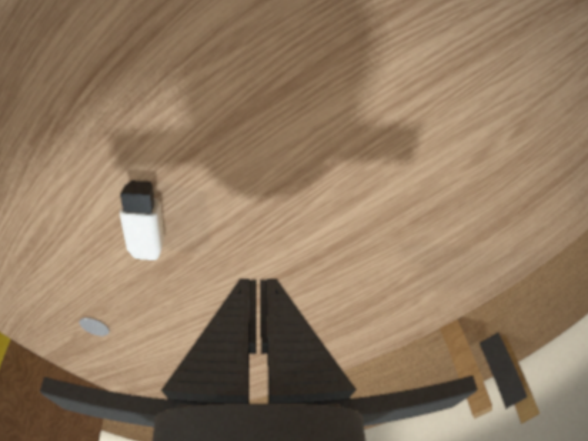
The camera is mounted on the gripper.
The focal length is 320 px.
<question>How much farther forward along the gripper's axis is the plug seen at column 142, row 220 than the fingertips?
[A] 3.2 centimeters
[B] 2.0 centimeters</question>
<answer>[A] 3.2 centimeters</answer>
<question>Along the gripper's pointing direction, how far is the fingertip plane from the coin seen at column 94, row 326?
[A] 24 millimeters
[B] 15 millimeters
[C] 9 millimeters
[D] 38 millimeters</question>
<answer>[D] 38 millimeters</answer>
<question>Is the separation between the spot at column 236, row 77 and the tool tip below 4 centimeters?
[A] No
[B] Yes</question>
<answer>[A] No</answer>
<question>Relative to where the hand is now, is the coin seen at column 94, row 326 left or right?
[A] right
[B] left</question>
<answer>[B] left</answer>
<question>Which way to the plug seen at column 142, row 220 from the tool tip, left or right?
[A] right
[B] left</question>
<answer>[B] left</answer>
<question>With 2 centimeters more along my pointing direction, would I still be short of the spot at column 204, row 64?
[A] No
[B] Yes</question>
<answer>[B] Yes</answer>
